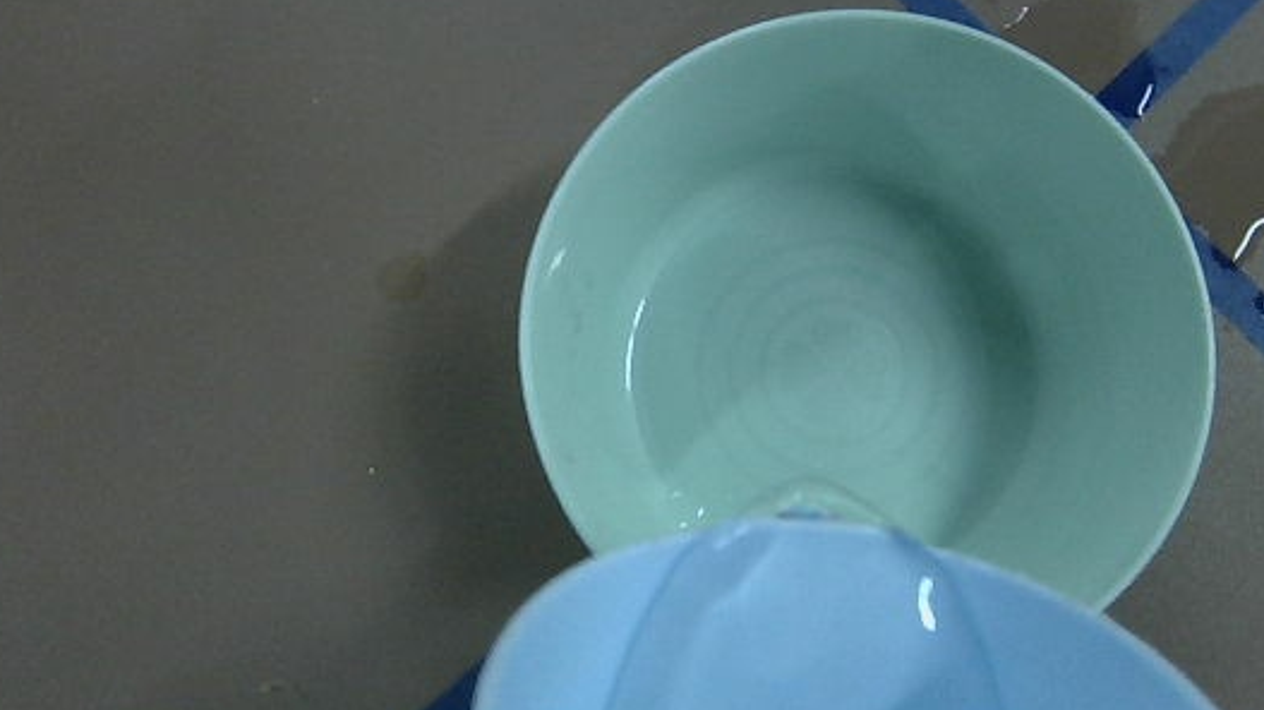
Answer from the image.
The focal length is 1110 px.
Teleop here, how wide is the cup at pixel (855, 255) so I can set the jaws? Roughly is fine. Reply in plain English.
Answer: The cup at pixel (855, 255) measures 12 centimeters across.
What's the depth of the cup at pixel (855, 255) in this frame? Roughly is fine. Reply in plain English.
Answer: The distance between the lens and the cup at pixel (855, 255) is 23 centimeters.
